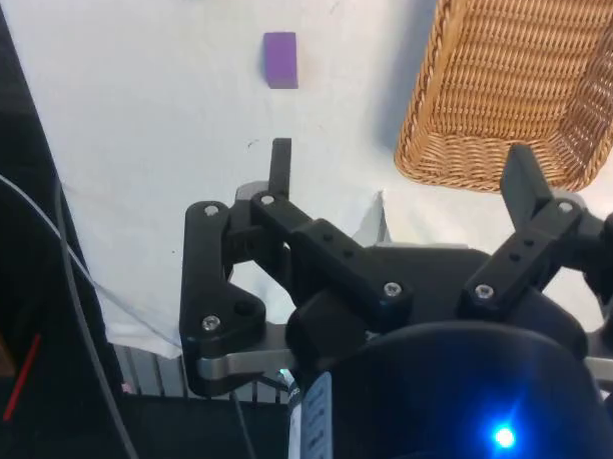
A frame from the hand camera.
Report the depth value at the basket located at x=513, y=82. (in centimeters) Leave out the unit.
57.2
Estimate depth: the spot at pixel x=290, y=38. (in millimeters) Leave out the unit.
563
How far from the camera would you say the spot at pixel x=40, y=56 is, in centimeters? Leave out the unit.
60.0
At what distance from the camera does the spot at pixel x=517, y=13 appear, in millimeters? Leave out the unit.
526
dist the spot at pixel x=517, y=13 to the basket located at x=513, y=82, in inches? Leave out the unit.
2.6
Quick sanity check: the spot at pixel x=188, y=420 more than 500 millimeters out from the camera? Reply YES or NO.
YES
